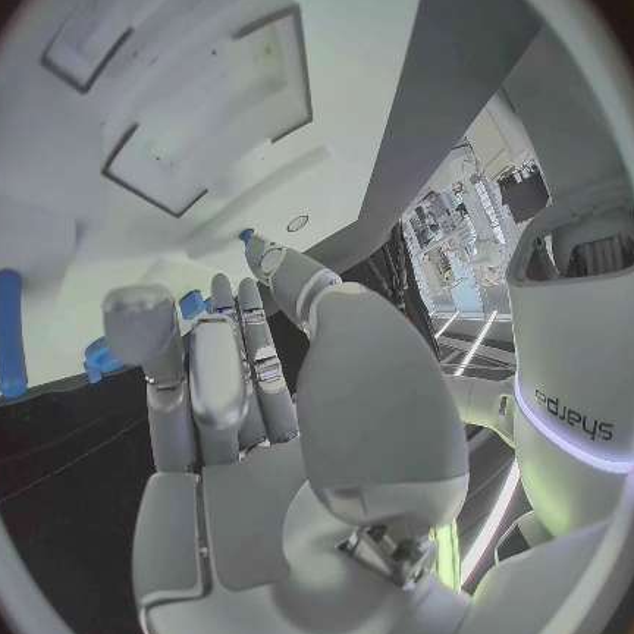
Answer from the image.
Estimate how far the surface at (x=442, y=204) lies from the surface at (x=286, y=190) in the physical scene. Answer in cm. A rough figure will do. 369 centimetres
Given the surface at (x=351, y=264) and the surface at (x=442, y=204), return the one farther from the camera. the surface at (x=442, y=204)
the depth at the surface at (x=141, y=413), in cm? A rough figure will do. 57 centimetres
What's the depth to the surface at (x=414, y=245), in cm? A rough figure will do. 322 centimetres
